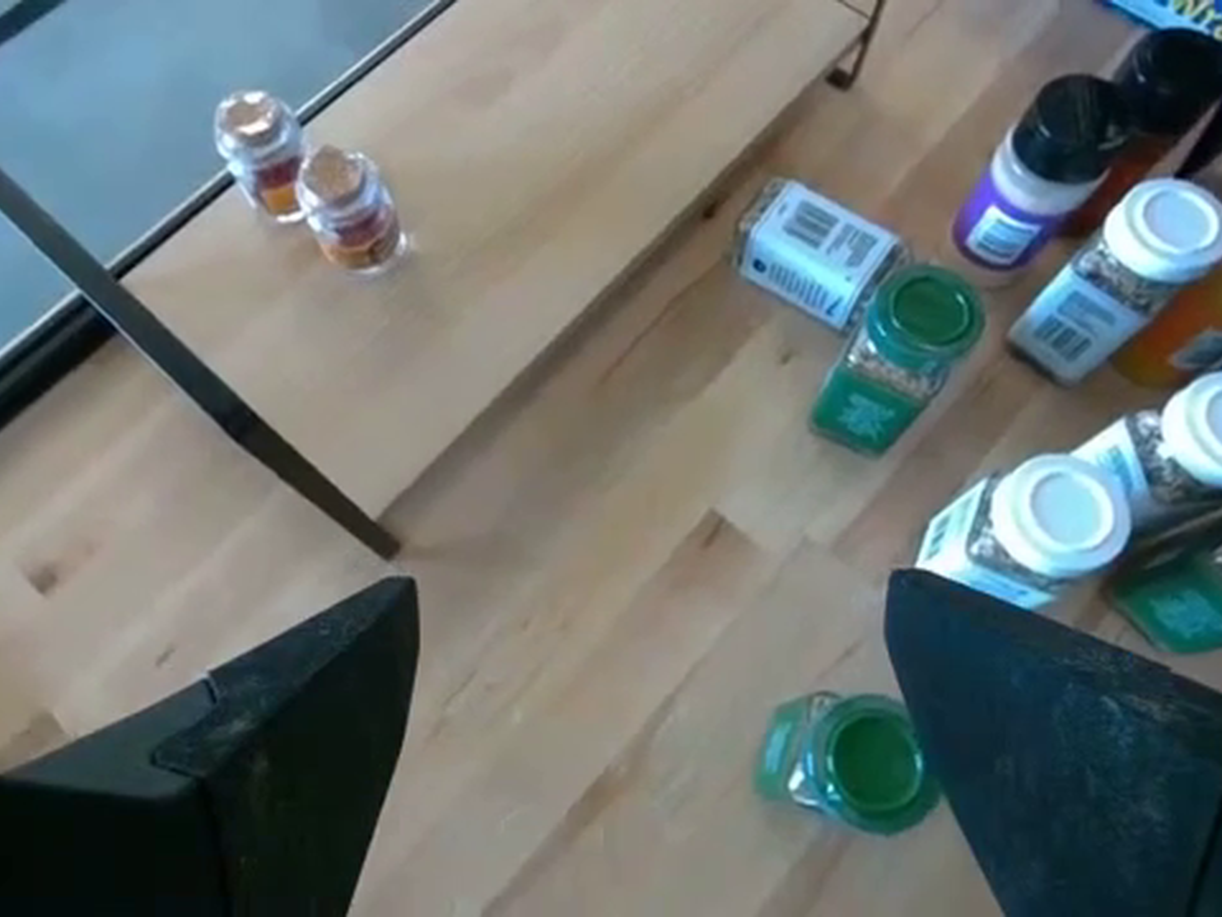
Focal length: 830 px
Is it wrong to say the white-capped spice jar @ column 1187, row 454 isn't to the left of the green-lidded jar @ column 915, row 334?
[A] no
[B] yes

[A] no

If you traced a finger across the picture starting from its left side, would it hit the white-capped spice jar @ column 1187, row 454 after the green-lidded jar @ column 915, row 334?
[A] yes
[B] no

[A] yes

